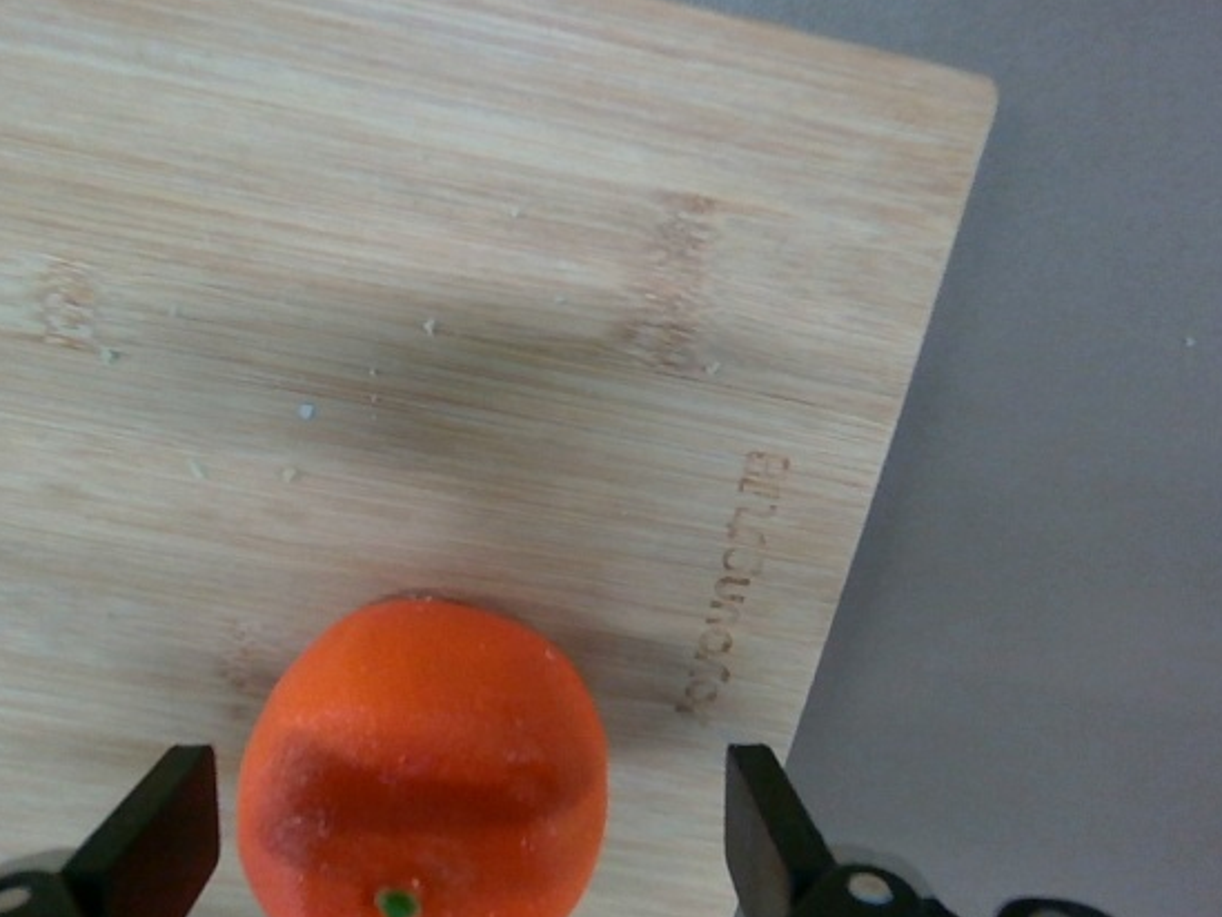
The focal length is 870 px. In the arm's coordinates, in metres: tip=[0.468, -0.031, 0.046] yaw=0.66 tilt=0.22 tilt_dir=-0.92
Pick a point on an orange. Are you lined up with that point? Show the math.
Orange: pixel (424, 771)
Spot straight below the gripper: (474, 762)
Gap right in the picture ≈ -0.007 m
Gap up in the picture ≈ 0.007 m
Picture right, in the arm's axes = (cos(yaw), sin(yaw)) = (cos(0.66), sin(0.66)) = (0.790, 0.613)
Picture up, in the arm's axes = (-sin(yaw), cos(yaw)) = (-0.613, 0.790)
Move = gap right * picture right + gap up * picture up = -0.007 * (0.790, 0.613) + 0.007 * (-0.613, 0.790) = (-0.010, 0.001) m
Target = tip + move = (0.468, -0.031) + (-0.010, 0.001) = (0.458, -0.030) m
Length of the move = sqrt((-0.010)^2 + 0.001^2) = 0.010 m
Lined up (within 0.02 m)? 0.010 < 0.02, so yes
